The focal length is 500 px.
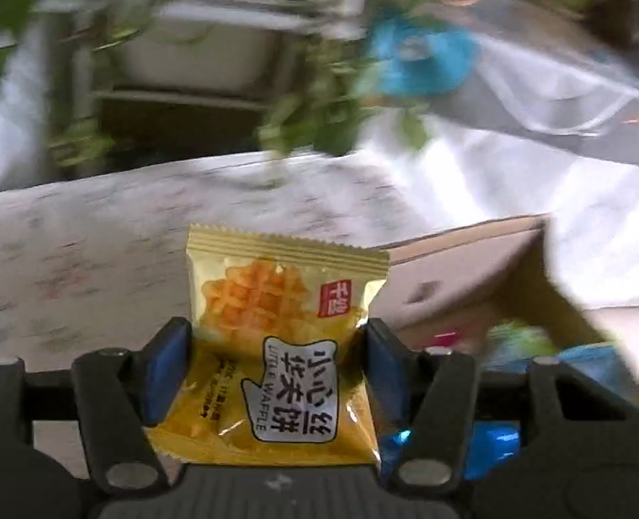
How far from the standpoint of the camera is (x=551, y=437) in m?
0.068

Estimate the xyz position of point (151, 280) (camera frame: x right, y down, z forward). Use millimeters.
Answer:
(-111, 15, 318)

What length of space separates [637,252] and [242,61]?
27.07 inches

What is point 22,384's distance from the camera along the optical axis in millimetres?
81

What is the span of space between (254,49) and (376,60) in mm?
268

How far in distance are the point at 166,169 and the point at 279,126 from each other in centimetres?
10.7

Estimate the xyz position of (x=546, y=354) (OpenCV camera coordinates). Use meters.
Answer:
(0.128, 0.055, 0.257)

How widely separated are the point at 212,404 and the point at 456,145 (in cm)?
45.5

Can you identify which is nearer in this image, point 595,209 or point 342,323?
point 342,323

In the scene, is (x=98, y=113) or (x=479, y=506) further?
(x=98, y=113)

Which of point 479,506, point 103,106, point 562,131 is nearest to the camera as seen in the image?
point 479,506

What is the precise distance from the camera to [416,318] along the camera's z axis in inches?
12.34

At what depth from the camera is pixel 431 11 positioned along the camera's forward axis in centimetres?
42.6

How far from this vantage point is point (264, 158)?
0.441 meters

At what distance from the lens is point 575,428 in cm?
6.9

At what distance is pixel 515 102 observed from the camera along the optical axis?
1.560ft

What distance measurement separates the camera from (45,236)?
32.0cm

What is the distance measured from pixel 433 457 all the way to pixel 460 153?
1.644ft

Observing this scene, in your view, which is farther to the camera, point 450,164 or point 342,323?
point 450,164

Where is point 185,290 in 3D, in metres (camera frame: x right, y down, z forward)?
(-0.087, 0.021, 0.318)

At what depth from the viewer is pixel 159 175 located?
1.294 feet

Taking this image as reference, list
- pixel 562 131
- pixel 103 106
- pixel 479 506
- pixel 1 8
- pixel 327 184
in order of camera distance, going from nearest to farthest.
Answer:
pixel 479 506 → pixel 1 8 → pixel 327 184 → pixel 562 131 → pixel 103 106

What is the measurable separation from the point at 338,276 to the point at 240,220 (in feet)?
0.802
